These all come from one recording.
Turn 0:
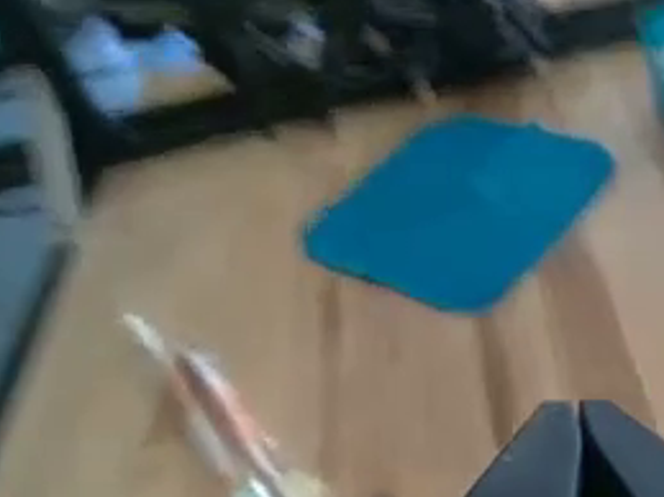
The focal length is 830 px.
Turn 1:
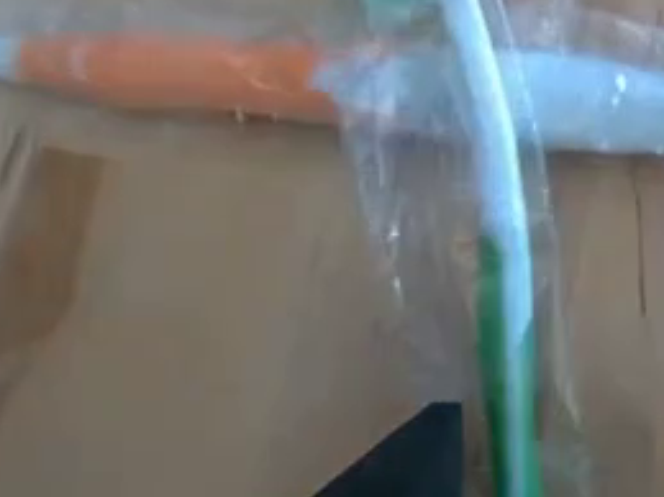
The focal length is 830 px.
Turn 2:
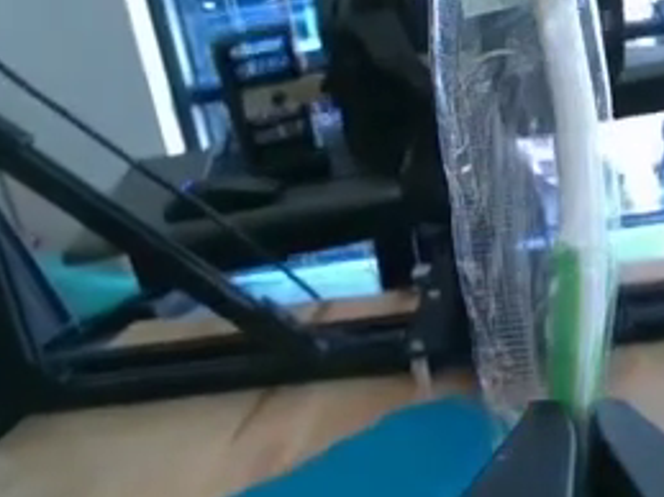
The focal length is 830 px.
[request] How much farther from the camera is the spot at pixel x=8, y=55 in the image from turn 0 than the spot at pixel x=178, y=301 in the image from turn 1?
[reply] 24.7 inches
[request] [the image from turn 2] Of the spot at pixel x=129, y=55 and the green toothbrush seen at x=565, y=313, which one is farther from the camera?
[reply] The spot at pixel x=129, y=55
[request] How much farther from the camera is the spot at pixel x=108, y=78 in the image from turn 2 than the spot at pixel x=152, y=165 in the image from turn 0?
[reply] 106.9 inches
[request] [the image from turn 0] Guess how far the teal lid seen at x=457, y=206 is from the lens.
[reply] 24.3 inches
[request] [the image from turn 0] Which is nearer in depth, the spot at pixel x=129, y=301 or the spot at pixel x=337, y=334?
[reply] The spot at pixel x=337, y=334
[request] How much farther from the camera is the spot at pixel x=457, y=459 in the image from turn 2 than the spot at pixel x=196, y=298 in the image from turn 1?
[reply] 13.2 inches
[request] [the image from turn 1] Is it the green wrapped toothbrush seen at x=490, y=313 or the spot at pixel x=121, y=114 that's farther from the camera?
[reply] The spot at pixel x=121, y=114
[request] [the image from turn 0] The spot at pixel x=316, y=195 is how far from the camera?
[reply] 26.9 inches
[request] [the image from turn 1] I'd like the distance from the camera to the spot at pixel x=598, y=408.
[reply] 4.3 inches
